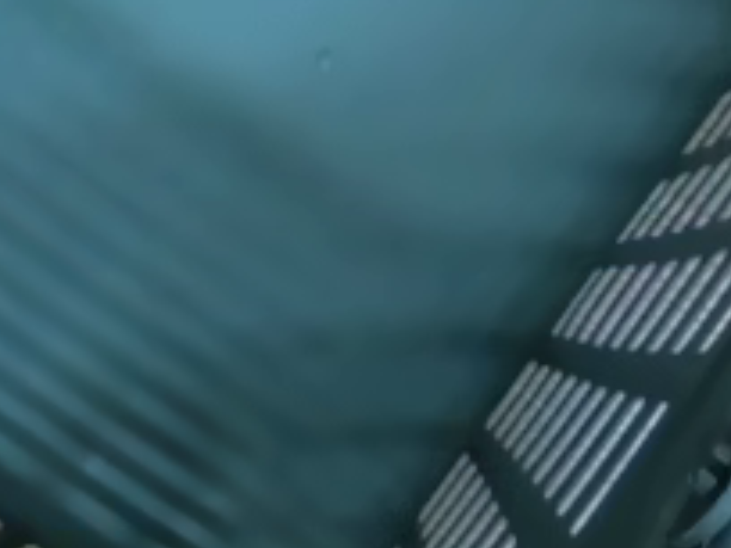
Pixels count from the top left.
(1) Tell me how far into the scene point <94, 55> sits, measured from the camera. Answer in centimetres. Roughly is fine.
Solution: approx. 44 cm
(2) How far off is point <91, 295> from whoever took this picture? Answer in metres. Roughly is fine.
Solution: approx. 0.43 m
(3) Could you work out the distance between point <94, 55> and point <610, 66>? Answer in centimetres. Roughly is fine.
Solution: approx. 18 cm
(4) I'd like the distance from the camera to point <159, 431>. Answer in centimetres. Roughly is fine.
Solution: approx. 43 cm
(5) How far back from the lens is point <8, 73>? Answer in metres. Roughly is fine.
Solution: approx. 0.44 m
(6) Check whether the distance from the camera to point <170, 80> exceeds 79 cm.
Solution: no
